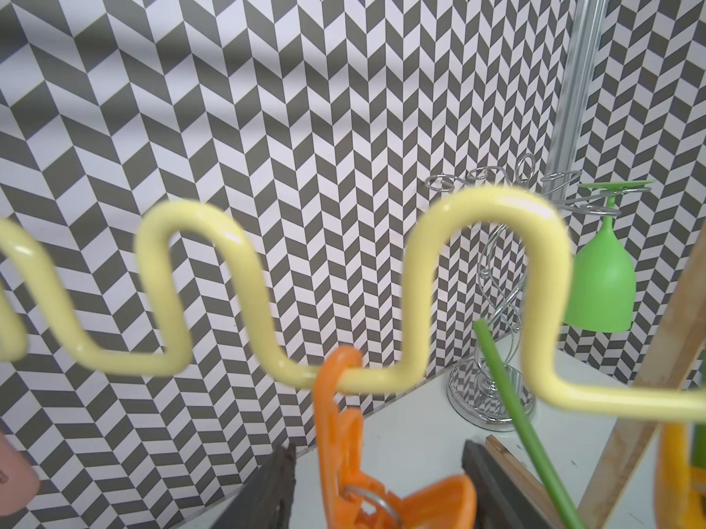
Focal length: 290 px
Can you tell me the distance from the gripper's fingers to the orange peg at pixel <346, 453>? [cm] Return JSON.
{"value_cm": 1.9}
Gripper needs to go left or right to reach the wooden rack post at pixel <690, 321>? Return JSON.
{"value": "right"}
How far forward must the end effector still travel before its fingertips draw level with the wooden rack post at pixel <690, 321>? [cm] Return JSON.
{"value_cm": 11.1}
